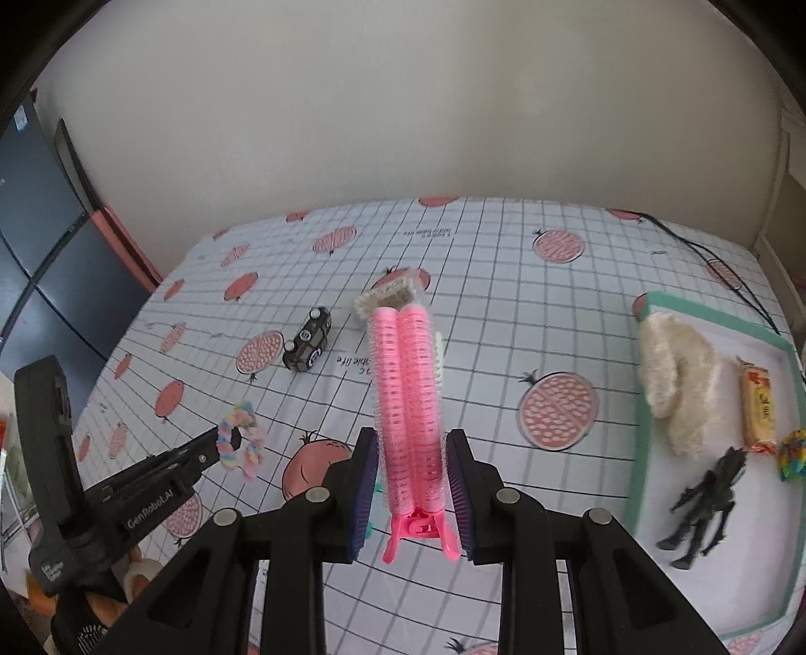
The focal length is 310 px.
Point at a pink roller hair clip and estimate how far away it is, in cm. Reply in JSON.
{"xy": [409, 403], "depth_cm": 11.7}
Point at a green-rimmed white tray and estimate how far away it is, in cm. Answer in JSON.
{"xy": [655, 303], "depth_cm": 22.2}
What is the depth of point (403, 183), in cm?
52.7
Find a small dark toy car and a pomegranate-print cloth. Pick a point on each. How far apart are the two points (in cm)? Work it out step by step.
Small dark toy car: at (308, 340), depth ≈ 29.4 cm
Pomegranate-print cloth: at (504, 313), depth ≈ 28.9 cm
Offset in the image plane ≈ 19.4 cm
Depth offset = 29.4 − 28.9 = 0.5 cm
Distance = √(offset in the image plane² + depth offset²) = √(19.4² + 0.5²) = 19.4 cm
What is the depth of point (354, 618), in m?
0.162
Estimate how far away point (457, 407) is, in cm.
24.5
